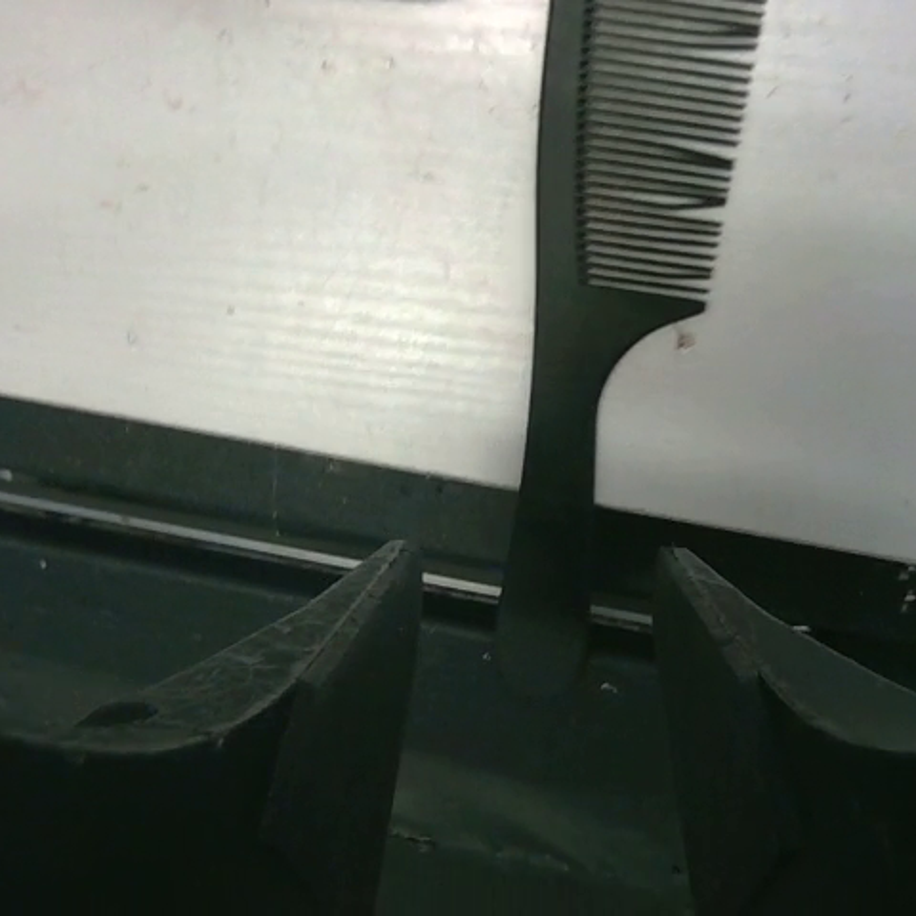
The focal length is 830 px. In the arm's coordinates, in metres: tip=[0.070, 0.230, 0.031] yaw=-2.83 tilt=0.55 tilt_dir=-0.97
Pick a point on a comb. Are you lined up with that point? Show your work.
Comb: at (649, 58)
Where the gripper would land: (558, 498)
Offset right in the picture ≈ 0.016 m
Offset up in the picture ≈ 0.084 m
Picture right, in the arm's axes = (cos(yaw), sin(yaw)) = (cos(-2.83), sin(-2.83)) = (-0.952, -0.307)
Picture up, in the arm's axes = (-sin(yaw), cos(yaw)) = (0.307, -0.952)
Move = offset right × picture right + offset up × picture up = 0.016 × (-0.952, -0.307) + 0.084 × (0.307, -0.952) = (0.011, -0.085) m
Target = tip + move = (0.070, 0.230) + (0.011, -0.085) = (0.081, 0.145) m
Distance to move = √(0.011² + (-0.085)²) = 0.086 m
Lined up (within 0.02 m)? 0.086 ≥ 0.02, so no
